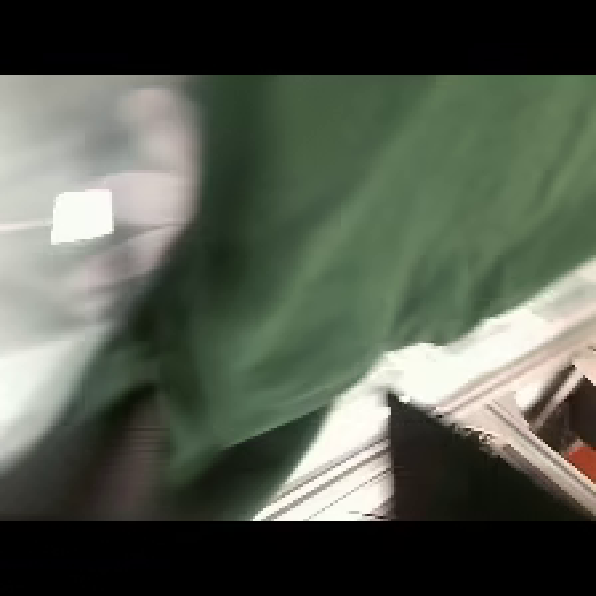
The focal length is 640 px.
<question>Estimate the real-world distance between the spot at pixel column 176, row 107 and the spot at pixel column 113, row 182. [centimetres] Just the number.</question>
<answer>2.4</answer>
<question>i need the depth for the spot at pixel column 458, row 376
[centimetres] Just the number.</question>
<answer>41.7</answer>
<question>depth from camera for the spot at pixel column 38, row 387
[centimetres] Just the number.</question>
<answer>18.0</answer>
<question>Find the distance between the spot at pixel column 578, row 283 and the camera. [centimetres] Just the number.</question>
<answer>46.5</answer>
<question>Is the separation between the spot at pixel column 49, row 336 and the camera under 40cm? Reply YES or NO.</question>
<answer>YES</answer>
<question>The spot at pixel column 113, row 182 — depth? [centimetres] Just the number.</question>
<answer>15.5</answer>
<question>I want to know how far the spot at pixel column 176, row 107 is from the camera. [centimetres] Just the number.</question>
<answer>15.4</answer>
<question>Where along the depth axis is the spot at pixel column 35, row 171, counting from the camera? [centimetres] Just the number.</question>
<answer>14.0</answer>
